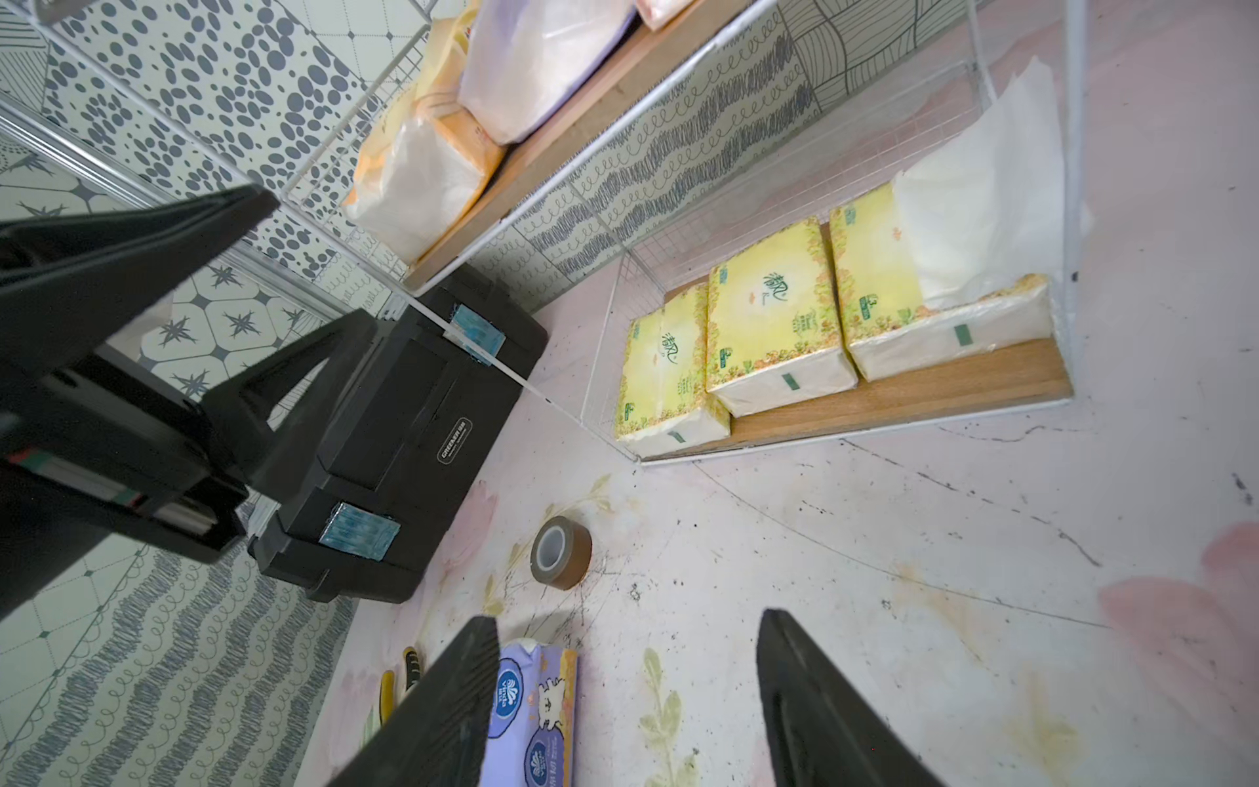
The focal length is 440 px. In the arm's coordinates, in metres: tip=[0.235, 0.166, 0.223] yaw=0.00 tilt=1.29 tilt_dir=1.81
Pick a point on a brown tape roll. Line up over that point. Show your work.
Brown tape roll: at (560, 551)
Going straight down, the gripper lands at: (904, 741)
Offset right in the image: about -0.227 m
Offset up in the image: about 0.139 m
Image right, in the arm's axes = (cos(yaw), sin(yaw)) = (cos(0.00), sin(0.00)) = (1.000, 0.000)
Image up, in the arm's axes = (-sin(yaw), cos(yaw)) = (0.000, 1.000)
Move = offset right * image right + offset up * image up = -0.227 * (1.000, 0.000) + 0.139 * (0.000, 1.000) = (-0.227, 0.139) m
Goal = tip + move = (0.235, 0.166) + (-0.227, 0.139) = (0.008, 0.305) m
Distance to move = sqrt((-0.227)^2 + 0.139^2) = 0.266 m
Lined up to begin with (within 0.02 m)? 0.266 >= 0.02, so no
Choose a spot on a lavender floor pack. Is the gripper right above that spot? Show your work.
Lavender floor pack: at (534, 709)
Going straight down, the gripper lands at: (904, 741)
Offset right in the image: about -0.216 m
Offset up in the image: about 0.025 m
Image right, in the arm's axes = (cos(yaw), sin(yaw)) = (cos(0.00), sin(0.00)) = (1.000, 0.000)
Image up, in the arm's axes = (-sin(yaw), cos(yaw)) = (0.000, 1.000)
Move = offset right * image right + offset up * image up = -0.216 * (1.000, 0.000) + 0.025 * (0.000, 1.000) = (-0.216, 0.025) m
Goal = tip + move = (0.235, 0.166) + (-0.216, 0.025) = (0.019, 0.191) m
Distance to move = sqrt((-0.216)^2 + 0.025^2) = 0.217 m
Lined up (within 0.02 m)? 0.217 >= 0.02, so no
